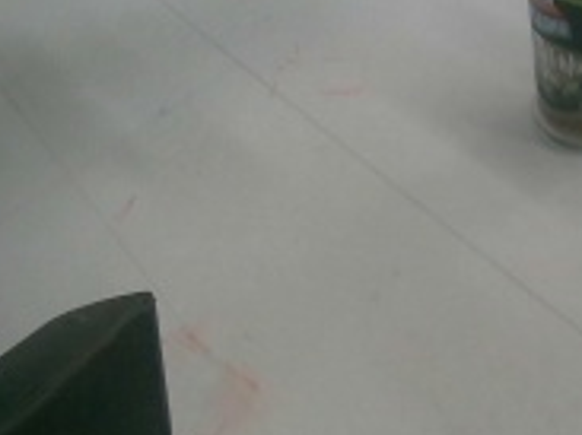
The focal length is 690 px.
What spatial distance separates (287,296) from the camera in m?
0.25

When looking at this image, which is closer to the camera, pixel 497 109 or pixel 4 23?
pixel 497 109

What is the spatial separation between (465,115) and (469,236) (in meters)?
0.06

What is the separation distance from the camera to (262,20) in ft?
1.20

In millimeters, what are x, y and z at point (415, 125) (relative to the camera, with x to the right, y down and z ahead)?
(51, -37, 281)

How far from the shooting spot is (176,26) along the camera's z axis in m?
0.39

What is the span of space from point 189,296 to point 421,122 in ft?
0.37

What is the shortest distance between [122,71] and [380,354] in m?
0.22

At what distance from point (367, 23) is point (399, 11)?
0.02 metres

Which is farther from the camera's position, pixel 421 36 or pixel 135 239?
pixel 421 36

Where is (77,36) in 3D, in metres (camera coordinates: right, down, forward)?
(-0.109, -0.095, 0.408)

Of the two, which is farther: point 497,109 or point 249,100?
point 249,100

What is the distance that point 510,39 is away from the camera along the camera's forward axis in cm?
29.5

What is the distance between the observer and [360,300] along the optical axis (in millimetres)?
236

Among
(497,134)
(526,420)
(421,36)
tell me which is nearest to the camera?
(526,420)

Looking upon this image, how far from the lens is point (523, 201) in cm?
23.9

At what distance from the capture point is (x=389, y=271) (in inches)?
9.44

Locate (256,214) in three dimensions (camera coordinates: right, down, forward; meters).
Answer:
(-0.012, -0.001, 0.280)

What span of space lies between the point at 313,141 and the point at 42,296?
12.2cm

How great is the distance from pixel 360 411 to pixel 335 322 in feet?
0.11

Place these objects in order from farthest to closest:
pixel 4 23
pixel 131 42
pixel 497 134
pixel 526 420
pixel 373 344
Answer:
pixel 4 23 > pixel 131 42 > pixel 497 134 > pixel 373 344 > pixel 526 420

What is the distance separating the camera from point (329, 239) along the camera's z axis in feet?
0.85

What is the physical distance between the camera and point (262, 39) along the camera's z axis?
0.35 metres
